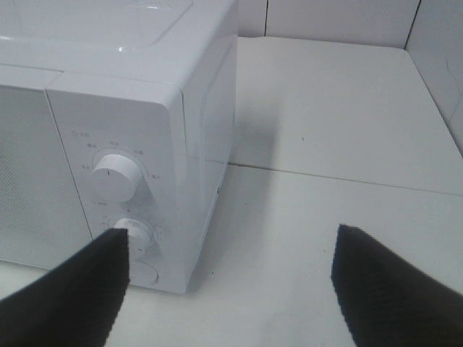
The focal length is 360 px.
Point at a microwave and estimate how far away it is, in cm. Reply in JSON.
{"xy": [118, 87], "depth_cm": 26.8}
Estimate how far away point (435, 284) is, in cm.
8.1
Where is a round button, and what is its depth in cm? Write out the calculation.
Position in the image: (116, 176)
Edge pixels: (94, 167), (136, 188)
Size in the image = √((136 - 94)² + (188 - 167)²) = 47 px
Actual size ≈ 3.5 cm
Distance = focal length × actual size / size in the image = 360 × 3.5 / 47 = 26.8 cm
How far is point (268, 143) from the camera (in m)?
0.640
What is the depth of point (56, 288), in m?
0.080
